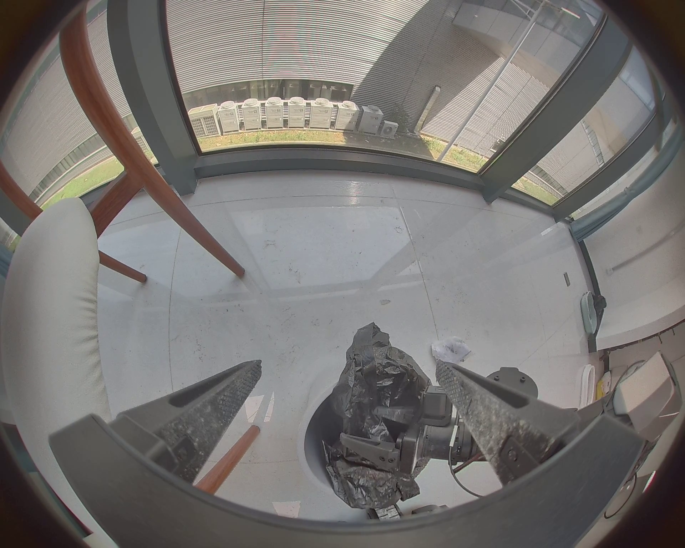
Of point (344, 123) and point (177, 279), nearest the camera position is point (177, 279).
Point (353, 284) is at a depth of fifty-three centimetres.
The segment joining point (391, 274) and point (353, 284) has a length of thirteen centimetres.
